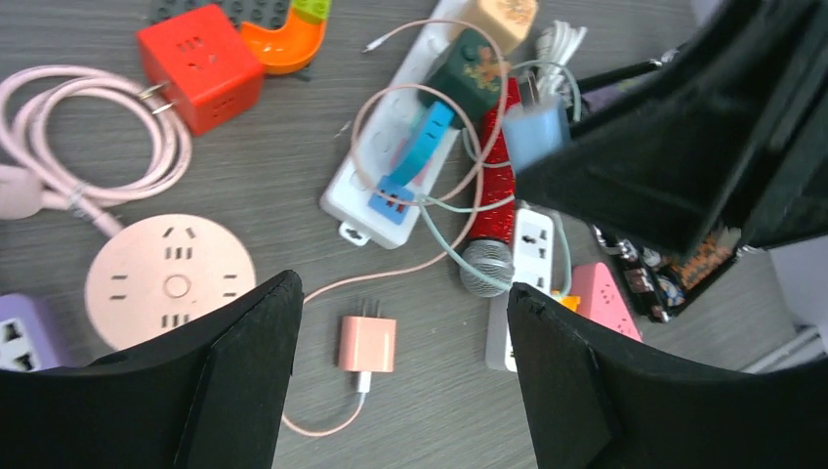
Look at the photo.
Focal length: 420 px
**To fix the centring error on the purple power strip, should the camera be rotated right or left?**
left

**If the pink charger were nudged toward the picture's centre line, which way would it travel, right or left?**
left

**To check whether a tray fits between them, you run a ruler from the plug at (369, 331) toward the purple power strip. Which way in the picture does it point, left or right?**
left

**Which side edge of the image is the plug not nearer to than the pink charger, left or right?**
right

